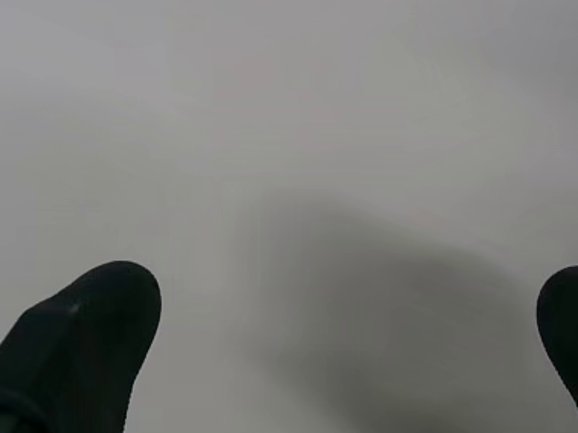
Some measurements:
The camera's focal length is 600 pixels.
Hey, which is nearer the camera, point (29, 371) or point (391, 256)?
The closer one is point (29, 371).
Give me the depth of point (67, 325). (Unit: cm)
It's about 7.2 centimeters away.
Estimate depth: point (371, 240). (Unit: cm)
Around 14.0 centimeters.
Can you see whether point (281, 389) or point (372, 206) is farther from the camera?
Looks like point (372, 206).
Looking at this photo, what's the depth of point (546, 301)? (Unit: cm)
Roughly 9.8 centimeters from the viewpoint.
